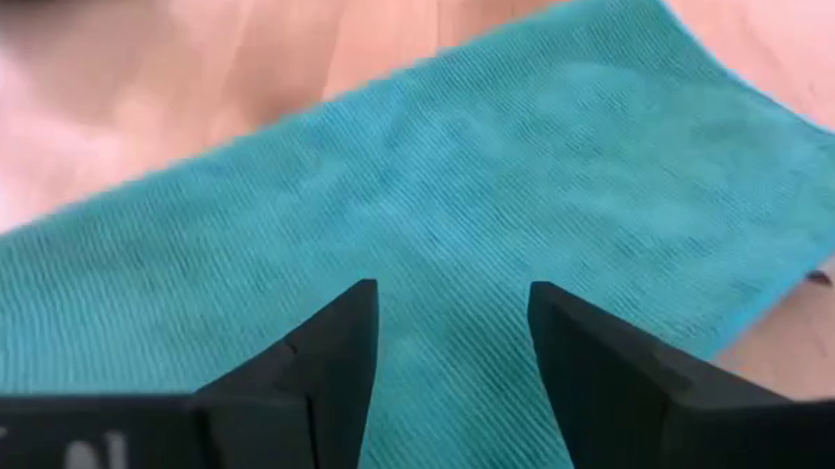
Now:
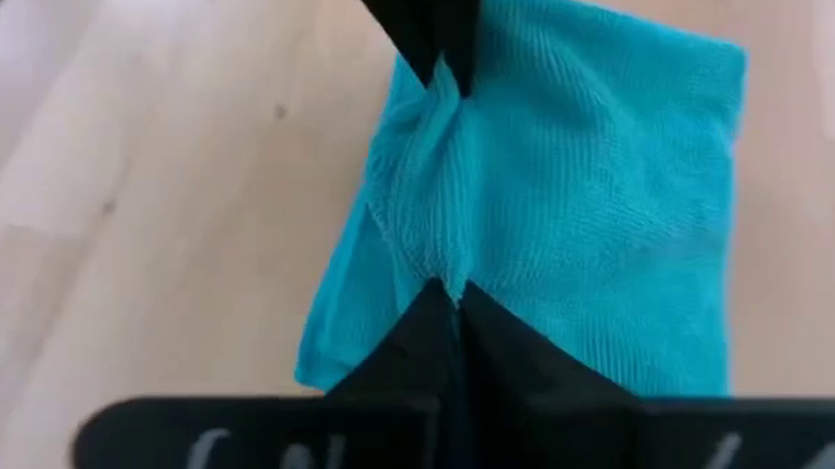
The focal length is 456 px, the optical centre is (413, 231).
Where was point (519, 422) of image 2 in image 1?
on the gripper
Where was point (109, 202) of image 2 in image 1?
out of view
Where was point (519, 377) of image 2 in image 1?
on the gripper
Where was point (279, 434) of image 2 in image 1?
on the gripper
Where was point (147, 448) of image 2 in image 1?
on the gripper
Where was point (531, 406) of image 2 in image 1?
on the gripper
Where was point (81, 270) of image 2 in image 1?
out of view
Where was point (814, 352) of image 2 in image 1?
out of view
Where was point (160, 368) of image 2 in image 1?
out of view
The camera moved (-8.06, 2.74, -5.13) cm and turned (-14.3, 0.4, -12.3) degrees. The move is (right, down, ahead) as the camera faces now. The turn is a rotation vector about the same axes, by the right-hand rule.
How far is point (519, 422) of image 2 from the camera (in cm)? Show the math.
Same point in image 1: it moves with the camera, so can't triangulate
Estimated depth ≈ 6.1 cm
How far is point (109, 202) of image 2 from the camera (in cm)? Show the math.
Same point in image 1: out of view, so can't triangulate
Estimated depth ≈ 17.3 cm
